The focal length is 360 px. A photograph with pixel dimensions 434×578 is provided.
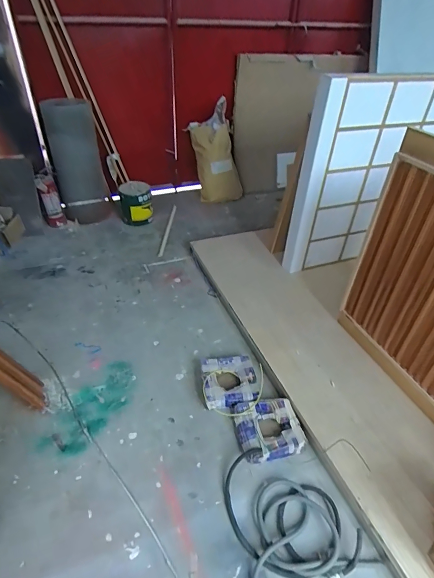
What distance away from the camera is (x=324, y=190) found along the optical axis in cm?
216.3

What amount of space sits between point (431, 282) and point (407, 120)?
1.163 m

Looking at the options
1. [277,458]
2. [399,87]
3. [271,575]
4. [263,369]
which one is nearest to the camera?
[271,575]

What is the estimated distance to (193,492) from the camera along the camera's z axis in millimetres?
1412

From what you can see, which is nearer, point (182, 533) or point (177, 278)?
point (182, 533)

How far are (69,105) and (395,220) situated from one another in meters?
2.072

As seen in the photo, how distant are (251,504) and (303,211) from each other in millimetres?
1653

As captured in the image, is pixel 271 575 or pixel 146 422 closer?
pixel 271 575

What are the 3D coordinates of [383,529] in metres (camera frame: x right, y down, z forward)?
(0.599, 0.866, 1.280)

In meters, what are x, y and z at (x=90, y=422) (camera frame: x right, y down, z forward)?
(-0.570, 0.600, 1.601)

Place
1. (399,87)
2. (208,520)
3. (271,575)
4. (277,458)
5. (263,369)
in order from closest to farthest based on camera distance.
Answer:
1. (271,575)
2. (208,520)
3. (277,458)
4. (263,369)
5. (399,87)

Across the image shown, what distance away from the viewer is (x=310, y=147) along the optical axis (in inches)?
79.23

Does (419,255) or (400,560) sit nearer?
(400,560)

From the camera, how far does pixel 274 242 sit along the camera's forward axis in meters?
2.515

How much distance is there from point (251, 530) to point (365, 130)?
2062mm

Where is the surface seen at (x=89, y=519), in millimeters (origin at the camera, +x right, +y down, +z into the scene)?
(-468, 848, 1312)

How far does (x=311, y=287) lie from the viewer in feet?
7.542

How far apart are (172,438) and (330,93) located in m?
1.867

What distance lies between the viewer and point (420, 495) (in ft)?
4.364

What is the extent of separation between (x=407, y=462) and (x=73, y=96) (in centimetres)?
279.5

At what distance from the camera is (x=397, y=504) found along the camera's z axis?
133.2 cm

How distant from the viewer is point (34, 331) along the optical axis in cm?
201.8

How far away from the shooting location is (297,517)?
134.5cm
